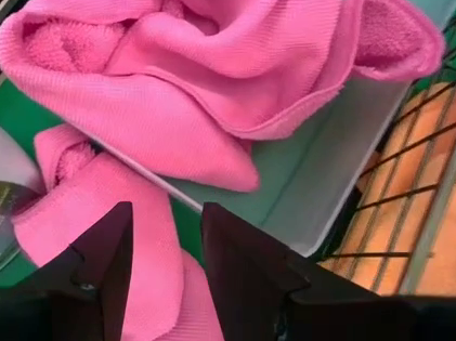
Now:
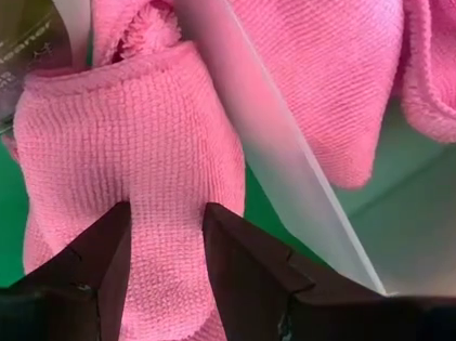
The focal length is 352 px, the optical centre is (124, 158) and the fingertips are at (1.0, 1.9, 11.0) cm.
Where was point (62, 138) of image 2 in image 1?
[38, 236]
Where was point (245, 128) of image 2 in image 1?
[154, 182]
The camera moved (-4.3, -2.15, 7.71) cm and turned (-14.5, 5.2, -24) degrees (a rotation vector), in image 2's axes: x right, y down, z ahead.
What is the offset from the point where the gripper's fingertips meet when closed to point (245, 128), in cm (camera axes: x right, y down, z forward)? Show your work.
In image 1: (154, 182)
Lens distortion: small
Corrected for the turn = (154, 182) rotated by (14.5, -5.2, 24) degrees = (129, 98)
Disparity in x = 129 - 245 = -116 px
Pixels from centre = 129 - 124 = 5 px
Depth = (focal length * move right - pixels from centre * move ahead) / disparity = (352 * (-4.3) - 5 * 7.71) / (-116) = (-1513.6 - 38.55) / (-116) = -1552.15 / (-116) = 13.4 cm
Right of the camera = (x - centre x) * depth / focal length = (245 - 124) * 13.4 / 352 = 4.6 cm
Down from the camera = (y - centre y) * depth / focal length = (128 - 158) * 13.4 / 352 = -1.1 cm
From the fingertips = (right, down, depth) - fingertips = (4.6, -1.1, 13.4) - (1.0, 1.9, 11.0) = (3.6, -3.0, 2.4) cm
If I closed now, would that point be between the fingertips? no
